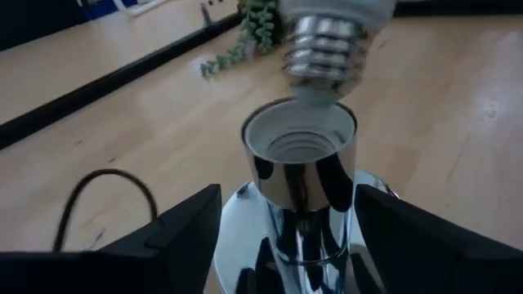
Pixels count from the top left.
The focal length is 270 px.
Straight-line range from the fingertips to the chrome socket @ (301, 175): 3 centimetres.
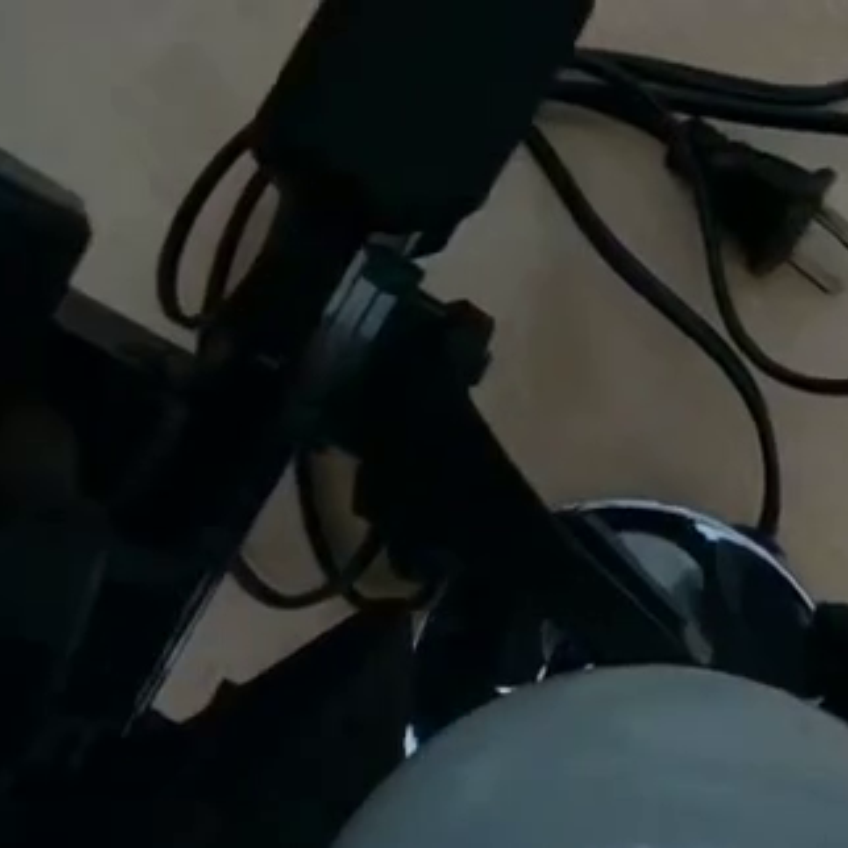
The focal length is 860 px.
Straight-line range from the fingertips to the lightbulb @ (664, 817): 5 centimetres.
